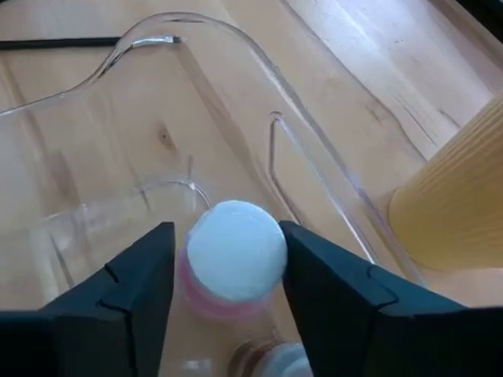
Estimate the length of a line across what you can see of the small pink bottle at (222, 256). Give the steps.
Real size ≈ 2.4 cm
Edges: (187, 239), (276, 284)
Apparent size = √((276 − 187)² + (284 − 239)²) = 100 px
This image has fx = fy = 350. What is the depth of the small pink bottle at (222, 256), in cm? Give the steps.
Distance = focal length × real size ÷ apparent size = 350 × 2.4 ÷ 100 = 8.4 cm
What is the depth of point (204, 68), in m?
0.244
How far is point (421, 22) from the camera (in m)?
0.274
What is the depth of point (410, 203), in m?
0.187
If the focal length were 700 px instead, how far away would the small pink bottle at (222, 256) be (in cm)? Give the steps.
Distance = focal length × real size ÷ apparent size = 700 × 2.4 ÷ 100 = 16.8 cm
